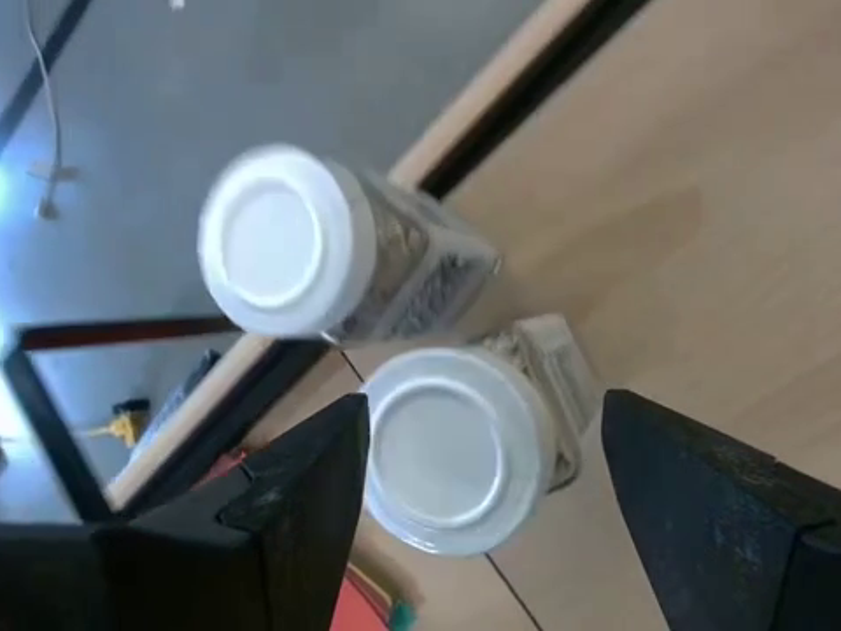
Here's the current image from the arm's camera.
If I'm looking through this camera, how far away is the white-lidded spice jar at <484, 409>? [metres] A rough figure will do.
0.11 metres.
